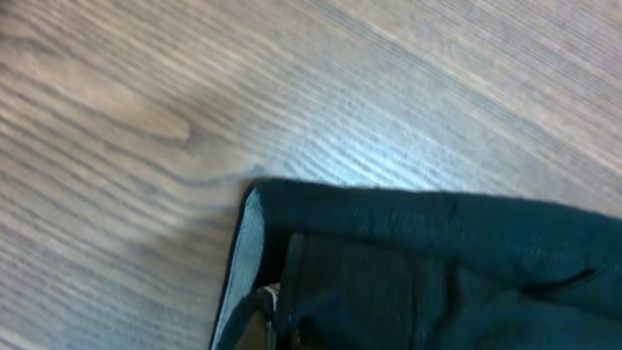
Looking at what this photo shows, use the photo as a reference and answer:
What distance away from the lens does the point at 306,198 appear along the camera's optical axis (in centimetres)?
20.2

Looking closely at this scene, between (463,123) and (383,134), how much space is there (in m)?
0.04

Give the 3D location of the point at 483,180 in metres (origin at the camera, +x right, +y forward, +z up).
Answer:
(0.090, 0.219, -0.003)

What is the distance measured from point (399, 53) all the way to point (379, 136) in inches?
1.78

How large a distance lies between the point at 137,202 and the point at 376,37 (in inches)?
5.76

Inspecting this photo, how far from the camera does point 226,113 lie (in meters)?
0.20

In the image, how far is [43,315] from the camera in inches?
6.94

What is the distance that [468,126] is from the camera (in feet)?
0.72

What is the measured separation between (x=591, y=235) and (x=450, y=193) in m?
0.08

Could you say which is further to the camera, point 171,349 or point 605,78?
point 605,78

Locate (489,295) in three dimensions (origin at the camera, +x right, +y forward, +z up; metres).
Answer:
(0.093, 0.215, -0.063)

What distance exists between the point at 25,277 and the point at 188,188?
0.277ft

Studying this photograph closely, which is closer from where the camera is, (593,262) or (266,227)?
(266,227)

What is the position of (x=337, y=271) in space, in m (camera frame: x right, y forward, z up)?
(0.013, 0.203, -0.048)

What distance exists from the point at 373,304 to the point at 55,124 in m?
0.18

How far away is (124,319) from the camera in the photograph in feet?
0.60

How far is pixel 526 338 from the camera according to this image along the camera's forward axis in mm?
215

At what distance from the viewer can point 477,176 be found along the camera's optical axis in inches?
8.61

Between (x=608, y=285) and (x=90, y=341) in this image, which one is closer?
(x=90, y=341)

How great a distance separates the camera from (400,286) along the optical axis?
20.8 centimetres

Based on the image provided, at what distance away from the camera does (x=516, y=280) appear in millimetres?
218
